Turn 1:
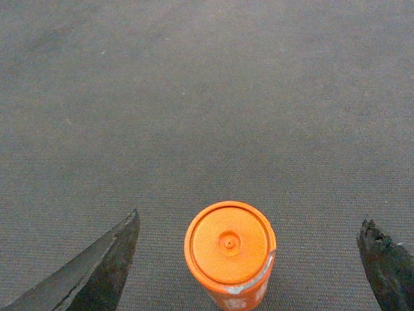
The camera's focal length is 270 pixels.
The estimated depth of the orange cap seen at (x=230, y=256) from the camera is 127 millimetres.
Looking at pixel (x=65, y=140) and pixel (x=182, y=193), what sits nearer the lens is pixel (x=182, y=193).
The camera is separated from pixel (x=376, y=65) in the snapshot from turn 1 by 347 millimetres.
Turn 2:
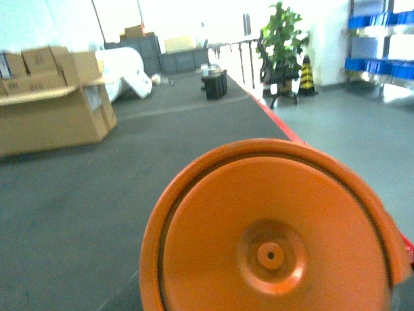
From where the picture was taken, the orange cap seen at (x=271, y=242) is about 76 millimetres away.
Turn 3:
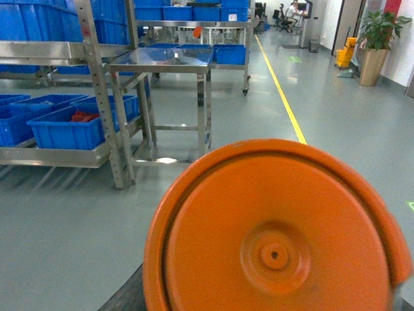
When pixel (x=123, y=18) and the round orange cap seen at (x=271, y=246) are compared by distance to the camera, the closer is the round orange cap seen at (x=271, y=246).
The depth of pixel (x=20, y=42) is 1236 millimetres.
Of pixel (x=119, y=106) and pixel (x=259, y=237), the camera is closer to pixel (x=259, y=237).
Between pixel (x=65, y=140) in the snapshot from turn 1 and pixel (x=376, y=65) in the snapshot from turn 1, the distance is 396 millimetres.
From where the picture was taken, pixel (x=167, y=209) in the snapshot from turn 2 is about 75 millimetres away.
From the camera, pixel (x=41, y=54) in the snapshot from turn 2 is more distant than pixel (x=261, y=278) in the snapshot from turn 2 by 1066 millimetres.
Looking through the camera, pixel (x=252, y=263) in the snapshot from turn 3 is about 81 millimetres away.
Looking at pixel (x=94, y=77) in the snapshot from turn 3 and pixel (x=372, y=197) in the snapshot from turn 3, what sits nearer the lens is pixel (x=372, y=197) in the snapshot from turn 3.
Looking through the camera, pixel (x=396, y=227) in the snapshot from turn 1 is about 206 millimetres away.
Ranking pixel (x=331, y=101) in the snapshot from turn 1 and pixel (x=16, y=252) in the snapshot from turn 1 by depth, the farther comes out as pixel (x=331, y=101) in the snapshot from turn 1.
